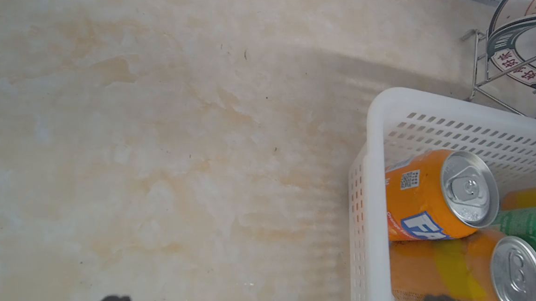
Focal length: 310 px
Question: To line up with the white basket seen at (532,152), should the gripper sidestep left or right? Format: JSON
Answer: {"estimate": "right"}

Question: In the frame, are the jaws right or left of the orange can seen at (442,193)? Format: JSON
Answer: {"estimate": "left"}

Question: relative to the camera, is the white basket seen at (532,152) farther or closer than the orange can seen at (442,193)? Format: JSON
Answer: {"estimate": "farther"}

